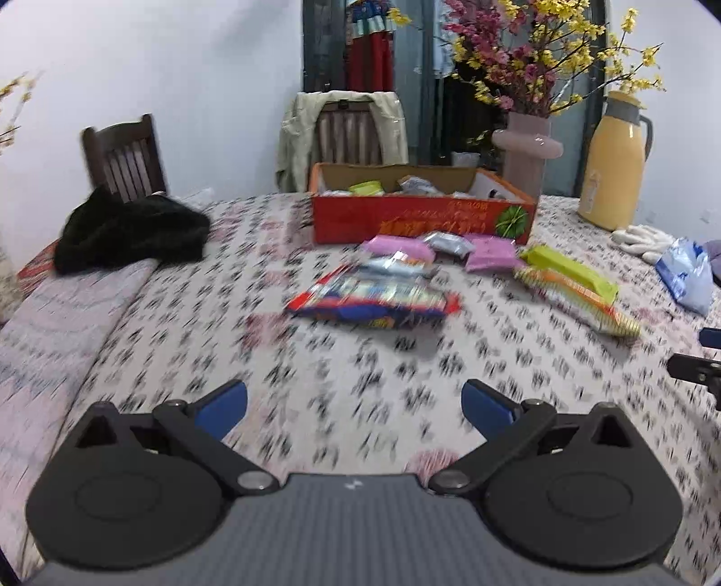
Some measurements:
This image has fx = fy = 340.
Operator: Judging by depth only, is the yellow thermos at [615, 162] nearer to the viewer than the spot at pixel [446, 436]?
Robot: Nope.
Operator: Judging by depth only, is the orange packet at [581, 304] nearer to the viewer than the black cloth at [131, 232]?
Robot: Yep.
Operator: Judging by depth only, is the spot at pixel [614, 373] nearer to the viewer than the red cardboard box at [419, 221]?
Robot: Yep.
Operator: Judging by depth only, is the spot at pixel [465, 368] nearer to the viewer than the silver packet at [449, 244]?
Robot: Yep.
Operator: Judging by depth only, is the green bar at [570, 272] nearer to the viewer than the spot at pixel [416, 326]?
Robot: Nope.
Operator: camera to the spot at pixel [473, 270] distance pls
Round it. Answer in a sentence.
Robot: The camera sees the spot at pixel [473, 270] at a depth of 0.39 metres.
